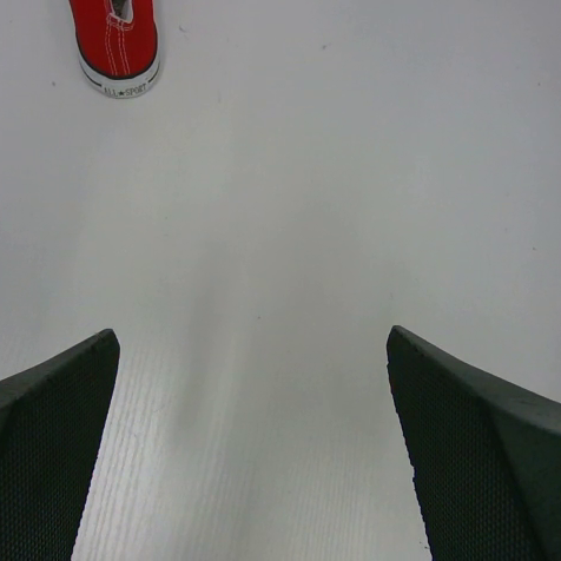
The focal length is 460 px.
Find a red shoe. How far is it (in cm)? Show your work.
Pixel: (114, 25)
Edges: (79, 49), (157, 38)
Span in the image = √((157 − 79)² + (49 − 38)²) = 79 px
Real span ≈ 6.0 cm
Distance = focal length × real span / span in the image = 460 × 6.0 / 79 = 34.9 cm
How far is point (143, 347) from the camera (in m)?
0.33
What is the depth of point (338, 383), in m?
0.34
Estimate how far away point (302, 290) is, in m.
0.36
